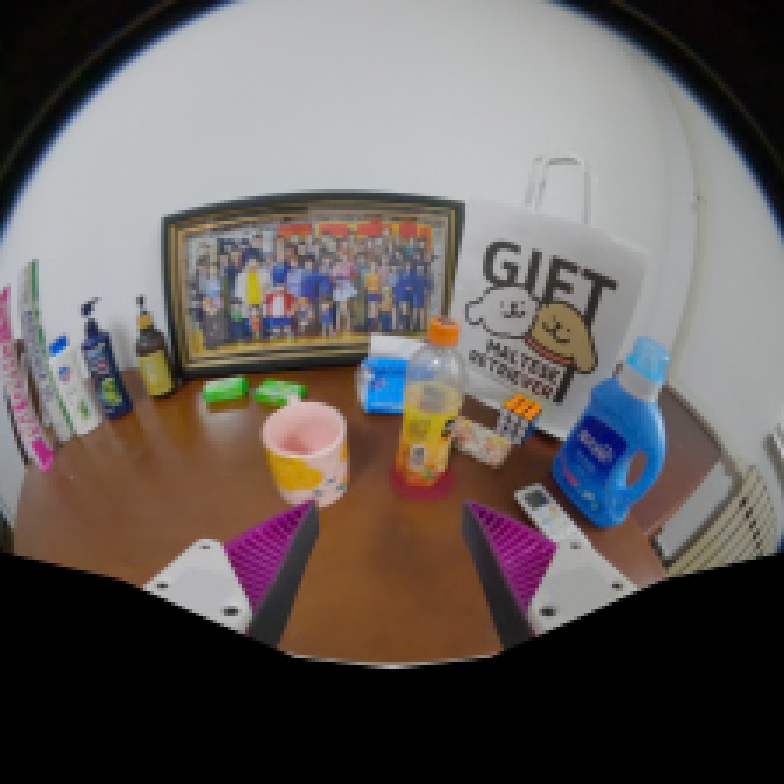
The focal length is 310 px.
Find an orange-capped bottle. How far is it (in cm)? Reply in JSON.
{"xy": [435, 376], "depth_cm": 27.7}
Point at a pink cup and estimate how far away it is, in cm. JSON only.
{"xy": [313, 474], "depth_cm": 30.7}
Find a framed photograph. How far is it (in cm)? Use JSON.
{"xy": [299, 278], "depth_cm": 53.7}
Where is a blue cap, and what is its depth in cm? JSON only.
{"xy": [649, 358], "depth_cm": 24.5}
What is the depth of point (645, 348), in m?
0.250
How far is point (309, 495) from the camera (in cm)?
32.5
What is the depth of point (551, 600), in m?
0.060
